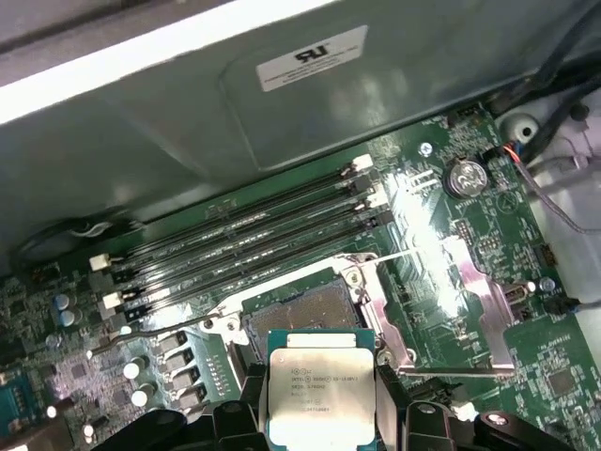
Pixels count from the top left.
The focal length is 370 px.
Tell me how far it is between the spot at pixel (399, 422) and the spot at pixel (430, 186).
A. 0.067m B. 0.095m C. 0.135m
C
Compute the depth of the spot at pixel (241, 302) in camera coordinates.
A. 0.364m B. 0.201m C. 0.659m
B
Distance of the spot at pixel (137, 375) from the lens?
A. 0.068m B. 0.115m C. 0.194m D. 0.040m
C
